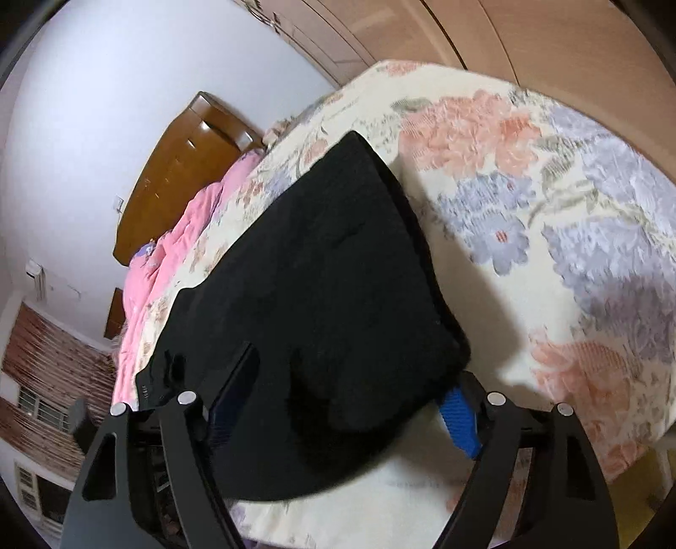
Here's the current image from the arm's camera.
Q: what depth is the surface at (293,381) at
A: 151 millimeters
Q: Depth check: is the floral bedspread located at (528,177) in front of the surface at (217,112) from the camera's point of view? Reply YES or NO.
A: YES
Q: am i right that the surface at (149,286) is further from camera than the surface at (474,149)
Reply YES or NO.
A: YES
